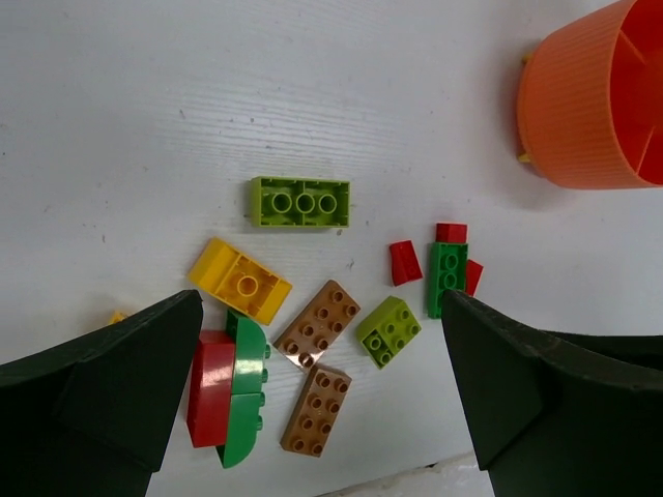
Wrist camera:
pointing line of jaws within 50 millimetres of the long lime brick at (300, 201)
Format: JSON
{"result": false}

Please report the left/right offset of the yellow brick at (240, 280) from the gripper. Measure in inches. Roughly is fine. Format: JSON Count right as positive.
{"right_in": -2}

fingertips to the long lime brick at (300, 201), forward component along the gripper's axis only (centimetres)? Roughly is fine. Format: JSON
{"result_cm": 12}

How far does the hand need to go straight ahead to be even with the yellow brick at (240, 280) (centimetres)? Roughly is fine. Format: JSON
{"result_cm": 6}

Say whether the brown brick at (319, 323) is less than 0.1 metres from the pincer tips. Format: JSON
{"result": false}

